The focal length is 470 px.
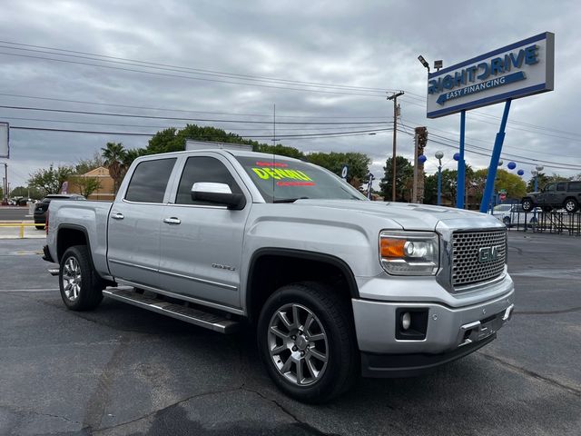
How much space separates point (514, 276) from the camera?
10344 mm

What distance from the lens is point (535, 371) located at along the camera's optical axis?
4336mm

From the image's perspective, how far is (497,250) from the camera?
3850mm

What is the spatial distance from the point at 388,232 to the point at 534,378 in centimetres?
227

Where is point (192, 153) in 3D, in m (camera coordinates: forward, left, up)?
(4.82, 1.02, 0.67)

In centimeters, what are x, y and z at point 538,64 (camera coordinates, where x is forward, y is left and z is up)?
(1518, -807, 497)

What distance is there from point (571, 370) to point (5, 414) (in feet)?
15.6

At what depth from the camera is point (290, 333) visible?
3.58 m

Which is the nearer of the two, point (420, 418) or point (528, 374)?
point (420, 418)

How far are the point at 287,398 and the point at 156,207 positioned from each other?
2402mm

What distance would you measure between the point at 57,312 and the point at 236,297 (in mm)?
3405

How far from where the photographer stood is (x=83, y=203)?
6035 mm

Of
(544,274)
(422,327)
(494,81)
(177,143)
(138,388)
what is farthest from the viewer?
(177,143)

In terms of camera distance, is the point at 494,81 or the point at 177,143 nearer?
the point at 494,81

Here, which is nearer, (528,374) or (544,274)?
(528,374)

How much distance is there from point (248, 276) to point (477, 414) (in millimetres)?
1994

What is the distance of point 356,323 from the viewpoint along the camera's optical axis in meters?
3.12

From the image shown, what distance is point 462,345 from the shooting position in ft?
10.5

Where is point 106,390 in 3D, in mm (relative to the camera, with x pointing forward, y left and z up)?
(3686, 1451, -1358)

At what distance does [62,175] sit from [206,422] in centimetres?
7474

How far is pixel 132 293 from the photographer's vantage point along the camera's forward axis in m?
5.35

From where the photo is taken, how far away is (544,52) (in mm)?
15000

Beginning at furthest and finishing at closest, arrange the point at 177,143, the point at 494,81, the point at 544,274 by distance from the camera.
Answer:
the point at 177,143
the point at 494,81
the point at 544,274
